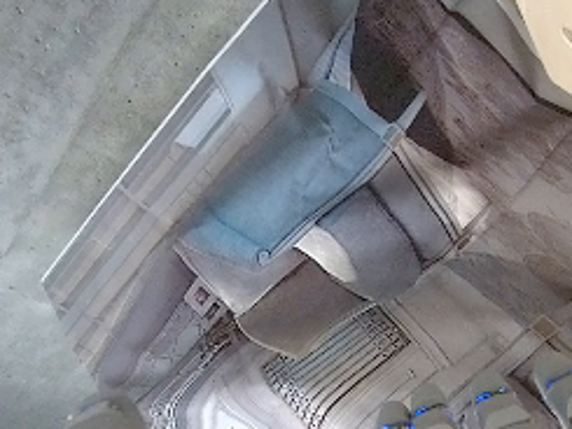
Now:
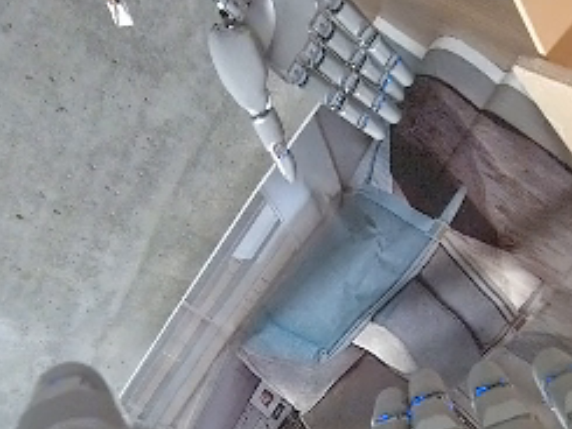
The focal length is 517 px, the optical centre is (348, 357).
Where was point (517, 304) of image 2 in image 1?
[462, 222]
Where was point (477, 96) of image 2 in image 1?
out of view
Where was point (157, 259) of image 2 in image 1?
[91, 135]
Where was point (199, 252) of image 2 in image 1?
[139, 134]
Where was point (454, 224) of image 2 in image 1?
[409, 133]
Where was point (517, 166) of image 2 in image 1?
[479, 78]
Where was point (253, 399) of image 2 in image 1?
[187, 296]
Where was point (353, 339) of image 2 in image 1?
[296, 242]
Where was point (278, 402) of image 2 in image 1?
[213, 301]
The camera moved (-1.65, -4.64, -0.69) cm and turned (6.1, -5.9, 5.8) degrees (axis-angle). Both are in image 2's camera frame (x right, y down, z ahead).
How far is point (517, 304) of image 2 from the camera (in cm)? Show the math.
Match in image 1: (462, 222)
Lens distortion: small, but non-square pixels can throw off triangulation
Estimated depth ≈ 73.0 cm
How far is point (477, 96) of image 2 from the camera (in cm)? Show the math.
Match in image 1: out of view, so can't triangulate
Estimated depth ≈ 72.6 cm
